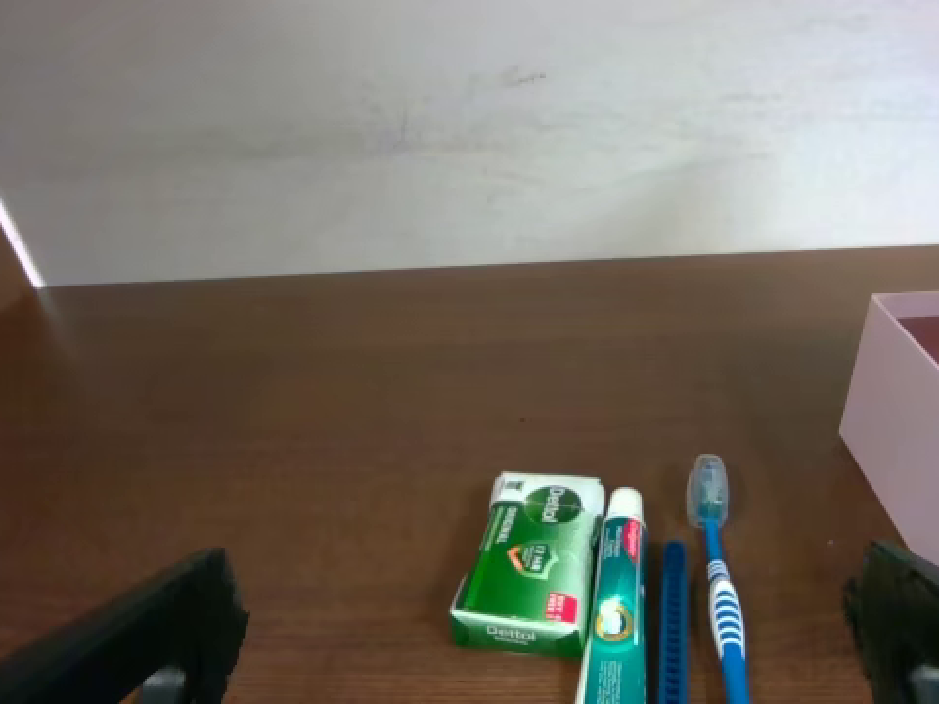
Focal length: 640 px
Input: With 12 o'clock as straight ahead, which is closer to the direction of the toothpaste tube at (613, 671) for a viewer in front of the camera looking back at it: 9 o'clock or 3 o'clock?
1. 3 o'clock
2. 9 o'clock
Output: 2
Input: If a crop mistakenly cut the toothpaste tube out of the photo, which half was removed, left or right?
1. left
2. right
Output: 2
